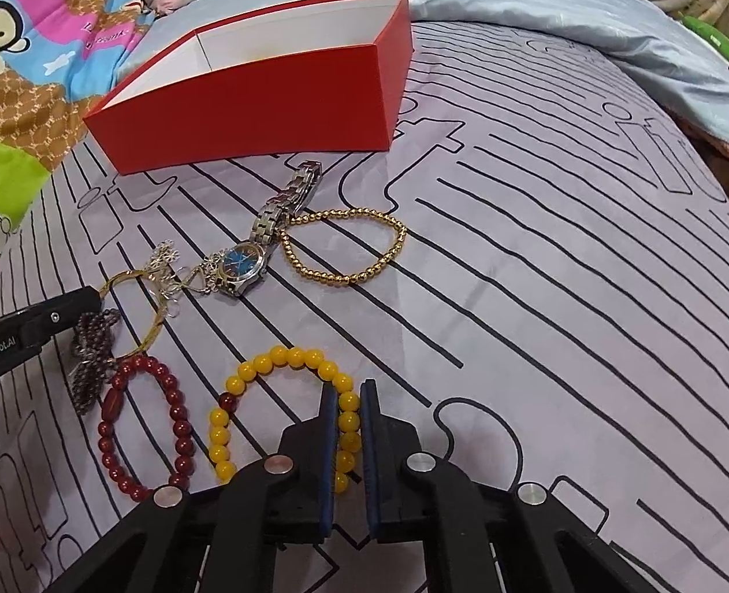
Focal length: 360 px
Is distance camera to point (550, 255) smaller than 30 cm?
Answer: Yes.
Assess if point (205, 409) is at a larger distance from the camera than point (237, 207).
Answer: No.
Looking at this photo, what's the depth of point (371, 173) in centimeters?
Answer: 18.8 cm.
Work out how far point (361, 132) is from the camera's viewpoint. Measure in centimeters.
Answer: 18.8 cm.
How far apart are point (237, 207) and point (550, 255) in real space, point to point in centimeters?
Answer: 16.5 cm.
